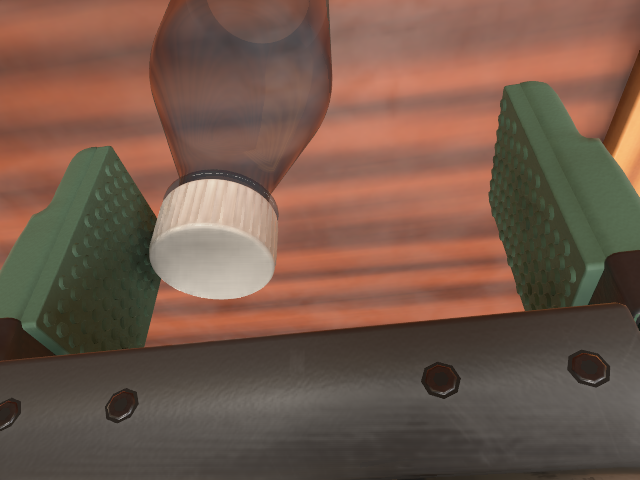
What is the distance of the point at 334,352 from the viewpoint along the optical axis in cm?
6.7

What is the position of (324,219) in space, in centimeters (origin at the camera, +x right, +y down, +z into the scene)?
(0.3, -1.5, 34.7)

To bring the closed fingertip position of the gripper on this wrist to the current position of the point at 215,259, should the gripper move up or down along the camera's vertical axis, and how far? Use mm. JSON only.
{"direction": "down", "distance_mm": 23}

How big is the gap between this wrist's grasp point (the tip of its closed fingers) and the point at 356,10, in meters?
0.14

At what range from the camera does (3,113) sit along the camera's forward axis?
277 mm

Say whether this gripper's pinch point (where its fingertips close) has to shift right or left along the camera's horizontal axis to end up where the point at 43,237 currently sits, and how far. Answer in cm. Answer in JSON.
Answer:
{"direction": "left", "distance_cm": 5.6}

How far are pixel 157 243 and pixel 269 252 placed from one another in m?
0.03

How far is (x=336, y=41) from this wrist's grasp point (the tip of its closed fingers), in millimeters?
143

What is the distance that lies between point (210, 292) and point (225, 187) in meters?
0.03

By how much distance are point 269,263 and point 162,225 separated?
28 mm

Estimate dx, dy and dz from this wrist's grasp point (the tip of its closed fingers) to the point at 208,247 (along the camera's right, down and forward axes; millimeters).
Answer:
(-25, 20, -12)

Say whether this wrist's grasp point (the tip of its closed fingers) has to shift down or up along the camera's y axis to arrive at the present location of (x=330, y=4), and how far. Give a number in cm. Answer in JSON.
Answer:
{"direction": "up", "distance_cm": 9.5}

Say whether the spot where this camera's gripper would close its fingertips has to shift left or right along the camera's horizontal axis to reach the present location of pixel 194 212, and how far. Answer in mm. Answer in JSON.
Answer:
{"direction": "left", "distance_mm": 28}

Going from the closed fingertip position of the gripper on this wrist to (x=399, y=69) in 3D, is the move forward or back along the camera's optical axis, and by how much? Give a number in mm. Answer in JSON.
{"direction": "forward", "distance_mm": 128}

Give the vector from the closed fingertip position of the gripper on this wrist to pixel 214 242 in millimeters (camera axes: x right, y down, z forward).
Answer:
(-23, 18, -13)

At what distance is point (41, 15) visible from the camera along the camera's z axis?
234mm

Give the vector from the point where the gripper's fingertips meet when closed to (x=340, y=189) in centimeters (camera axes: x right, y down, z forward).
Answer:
(1.6, -1.6, 19.5)

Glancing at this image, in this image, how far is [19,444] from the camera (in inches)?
2.59

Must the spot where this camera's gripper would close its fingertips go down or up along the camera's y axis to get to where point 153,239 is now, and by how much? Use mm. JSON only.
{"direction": "down", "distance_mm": 18}

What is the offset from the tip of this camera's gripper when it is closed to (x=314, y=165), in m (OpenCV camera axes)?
(-0.001, -0.030, 0.179)
